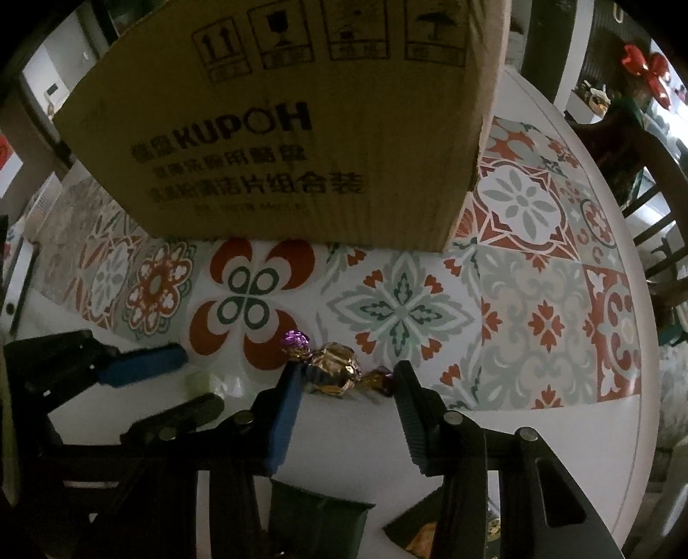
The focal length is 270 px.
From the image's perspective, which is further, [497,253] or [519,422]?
[497,253]

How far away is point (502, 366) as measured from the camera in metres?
0.120

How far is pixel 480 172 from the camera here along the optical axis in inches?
6.86

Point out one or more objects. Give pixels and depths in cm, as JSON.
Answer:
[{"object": "patterned tile mat", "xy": [399, 310], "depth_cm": 14.0}, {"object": "gold-foil candy", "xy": [336, 369], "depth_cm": 11.8}]

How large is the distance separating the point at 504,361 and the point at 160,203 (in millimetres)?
224

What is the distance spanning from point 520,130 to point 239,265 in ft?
0.997

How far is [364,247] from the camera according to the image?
0.157 m

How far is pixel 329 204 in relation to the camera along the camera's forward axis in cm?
12.0

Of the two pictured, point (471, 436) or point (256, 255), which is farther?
point (256, 255)

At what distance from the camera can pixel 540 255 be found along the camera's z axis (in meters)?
0.141

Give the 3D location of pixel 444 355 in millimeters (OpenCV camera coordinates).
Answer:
(49, 30, 127)

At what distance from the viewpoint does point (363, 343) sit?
0.135 meters

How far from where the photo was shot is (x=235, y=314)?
14.9 centimetres

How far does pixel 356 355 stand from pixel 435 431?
2.63 inches

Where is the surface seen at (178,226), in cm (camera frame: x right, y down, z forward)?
(-12.1, -5.0, 15.6)

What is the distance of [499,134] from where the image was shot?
0.195m

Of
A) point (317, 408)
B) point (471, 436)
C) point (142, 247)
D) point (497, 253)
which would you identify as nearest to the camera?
point (471, 436)
